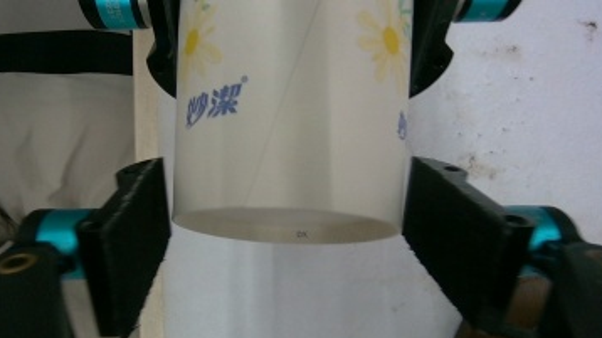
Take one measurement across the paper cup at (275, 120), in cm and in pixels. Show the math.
Actual size ≈ 4.8 cm
Opposite edges: (176, 119), (405, 122)
Size in pixels = √((405 − 176)² + (122 − 119)²) = 229 px
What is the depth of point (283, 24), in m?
0.067
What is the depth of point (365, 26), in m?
0.070
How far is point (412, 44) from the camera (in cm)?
10.2
